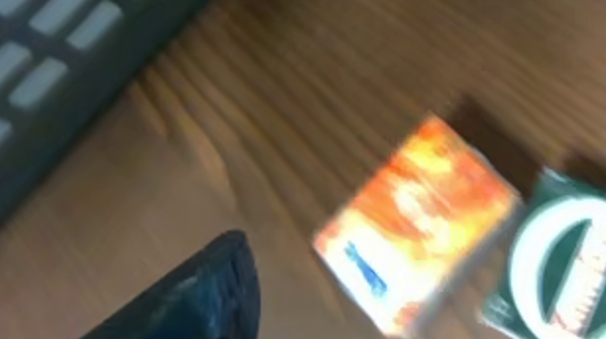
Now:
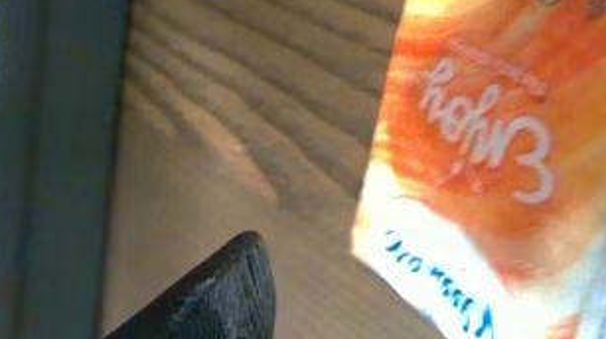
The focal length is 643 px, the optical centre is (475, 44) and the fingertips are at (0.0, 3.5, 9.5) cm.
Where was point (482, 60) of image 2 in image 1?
[431, 190]
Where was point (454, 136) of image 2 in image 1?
[405, 213]
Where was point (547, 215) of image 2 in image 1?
[437, 259]
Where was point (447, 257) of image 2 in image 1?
[379, 261]
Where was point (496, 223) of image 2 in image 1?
[415, 254]
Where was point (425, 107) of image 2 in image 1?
[395, 196]
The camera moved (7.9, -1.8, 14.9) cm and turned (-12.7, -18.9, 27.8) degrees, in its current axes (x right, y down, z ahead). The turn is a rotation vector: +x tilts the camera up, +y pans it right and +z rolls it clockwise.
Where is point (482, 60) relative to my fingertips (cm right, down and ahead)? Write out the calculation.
In image 1: (431, 190)
Lens distortion: small
With the camera's turn undone = (431, 190) rotated by (12.7, 18.9, -27.8) degrees = (679, 4)
Disparity in x = 679 − 482 = 197 px
Pixels from centre = 679 − 475 = 204 px
Depth = (focal length × move right − pixels from centre × move ahead) / disparity = (643 × 7.9 − 204 × 14.9) / 197 = (5079.7 − 3039.6) / 197 = 2040.1 / 197 = 10.4 cm
Right of the camera = (x − centre x) × depth / focal length = (482 − 475) × 10.4 / 643 = 0.1 cm
Down from the camera = (y − centre y) × depth / focal length = (60 − 44) × 10.4 / 643 = 0.3 cm
Offset = (right, down, depth) − fingertips = (0.1, 0.3, 10.4) − (0.0, 3.5, 9.5) = (0.1, -3.2, 0.9) cm
Would the fingertips close on that exact spot? no
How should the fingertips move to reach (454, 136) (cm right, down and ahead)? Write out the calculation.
In image 1: (405, 213)
Lens distortion: small
With the camera's turn undone = (405, 213) rotated by (12.7, 18.9, -27.8) degrees = (665, 36)
Disparity in x = 665 − 454 = 211 px
Pixels from centre = 665 − 475 = 190 px
Depth = (focal length × move right − pixels from centre × move ahead) / disparity = (643 × 7.9 − 190 × 14.9) / 211 = (5079.7 − 2831) / 211 = 2248.7 / 211 = 10.7 cm
Right of the camera = (x − centre x) × depth / focal length = (454 − 475) × 10.7 / 643 = -0.3 cm
Down from the camera = (y − centre y) × depth / focal length = (136 − 44) × 10.7 / 643 = 1.5 cm
Offset = (right, down, depth) − fingertips = (-0.3, 1.5, 10.7) − (0.0, 3.5, 9.5) = (-0.3, -2.0, 1.2) cm
Would the fingertips close on that exact spot? no
